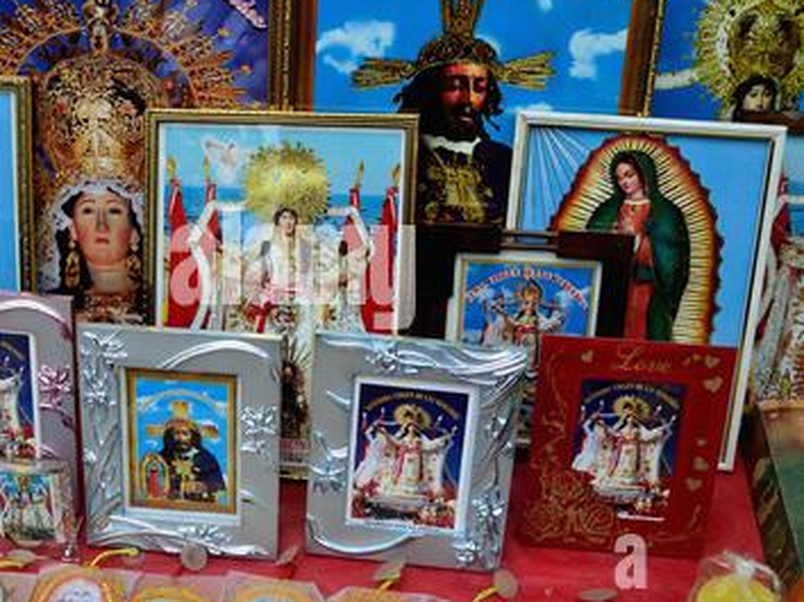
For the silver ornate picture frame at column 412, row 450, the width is 0.16 m.
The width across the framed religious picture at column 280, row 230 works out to 0.22 m.
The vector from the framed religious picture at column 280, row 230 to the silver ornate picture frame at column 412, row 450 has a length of 0.22 m.
